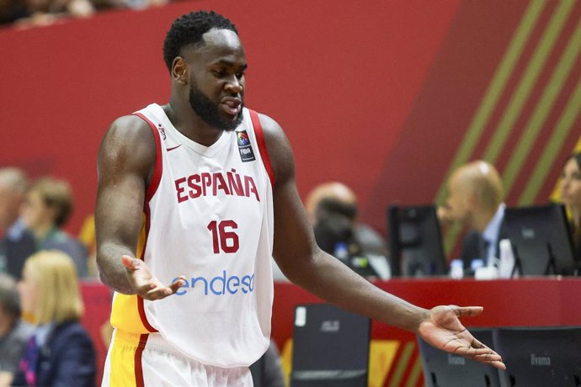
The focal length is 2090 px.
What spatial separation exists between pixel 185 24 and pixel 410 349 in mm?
4725

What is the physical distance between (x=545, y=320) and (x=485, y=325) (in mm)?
439

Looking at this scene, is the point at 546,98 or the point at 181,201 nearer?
the point at 181,201

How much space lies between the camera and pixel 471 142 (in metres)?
16.6

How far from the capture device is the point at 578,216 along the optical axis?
1248 cm

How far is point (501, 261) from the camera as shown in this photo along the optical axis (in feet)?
42.2

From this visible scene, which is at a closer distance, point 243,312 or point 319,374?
point 243,312

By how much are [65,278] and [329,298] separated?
22.1 feet

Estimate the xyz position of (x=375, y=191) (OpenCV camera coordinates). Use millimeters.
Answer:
(725, -18, 17922)

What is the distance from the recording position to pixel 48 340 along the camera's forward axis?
44.7 feet

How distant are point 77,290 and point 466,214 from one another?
282 centimetres

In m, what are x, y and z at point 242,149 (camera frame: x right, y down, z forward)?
(-0.17, -0.16, 7.41)

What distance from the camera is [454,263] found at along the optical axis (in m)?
13.8

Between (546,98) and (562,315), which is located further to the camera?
(546,98)

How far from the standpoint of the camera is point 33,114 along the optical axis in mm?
22531

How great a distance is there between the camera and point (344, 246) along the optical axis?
49.4 ft

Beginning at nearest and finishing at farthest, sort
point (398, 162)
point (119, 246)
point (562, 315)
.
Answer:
point (119, 246)
point (562, 315)
point (398, 162)

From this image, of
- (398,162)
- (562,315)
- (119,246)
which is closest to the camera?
(119,246)

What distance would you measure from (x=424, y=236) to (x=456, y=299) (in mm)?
3190

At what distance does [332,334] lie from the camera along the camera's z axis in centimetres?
1142

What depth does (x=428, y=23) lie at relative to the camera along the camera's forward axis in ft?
55.8

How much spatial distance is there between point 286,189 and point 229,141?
0.30 metres

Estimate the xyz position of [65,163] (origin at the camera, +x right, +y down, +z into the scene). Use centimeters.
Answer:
(-236, -31, 2189)
